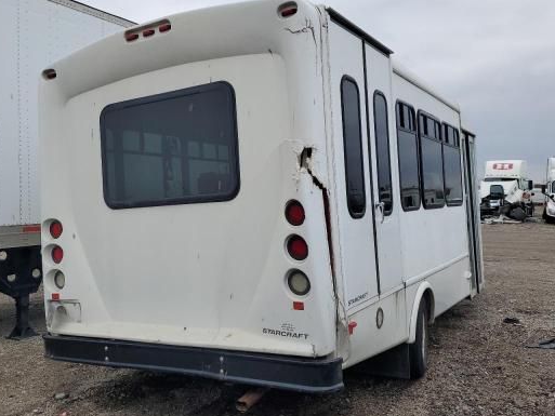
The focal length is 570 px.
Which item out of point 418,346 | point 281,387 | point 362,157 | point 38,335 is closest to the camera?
point 281,387

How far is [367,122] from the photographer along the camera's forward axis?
398 cm

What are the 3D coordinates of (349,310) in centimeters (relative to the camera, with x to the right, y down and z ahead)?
(43, 61, 342)

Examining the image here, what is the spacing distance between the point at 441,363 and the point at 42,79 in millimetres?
4319

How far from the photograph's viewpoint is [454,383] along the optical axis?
191 inches

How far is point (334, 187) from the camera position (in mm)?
3360

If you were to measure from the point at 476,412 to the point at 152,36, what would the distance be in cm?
353

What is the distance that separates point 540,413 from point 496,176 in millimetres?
26954

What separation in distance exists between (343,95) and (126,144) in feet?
5.20

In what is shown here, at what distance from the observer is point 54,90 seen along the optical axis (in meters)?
4.33

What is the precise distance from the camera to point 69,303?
423cm

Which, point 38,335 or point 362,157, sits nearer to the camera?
point 362,157

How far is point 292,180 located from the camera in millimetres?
3232

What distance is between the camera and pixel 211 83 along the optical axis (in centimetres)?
359

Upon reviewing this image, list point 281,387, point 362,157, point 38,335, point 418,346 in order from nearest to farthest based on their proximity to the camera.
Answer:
point 281,387 < point 362,157 < point 418,346 < point 38,335

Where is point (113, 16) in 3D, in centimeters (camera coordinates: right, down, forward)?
(-214, -249, 732)

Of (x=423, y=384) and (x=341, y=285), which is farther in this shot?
(x=423, y=384)

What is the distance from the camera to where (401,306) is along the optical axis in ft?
14.5

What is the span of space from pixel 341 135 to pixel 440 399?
2.33 meters

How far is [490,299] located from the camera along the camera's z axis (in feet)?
28.6

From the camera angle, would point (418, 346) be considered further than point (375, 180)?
Yes

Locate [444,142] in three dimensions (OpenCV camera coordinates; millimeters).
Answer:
(1826, -726, 6285)

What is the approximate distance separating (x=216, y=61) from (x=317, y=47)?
0.67 metres
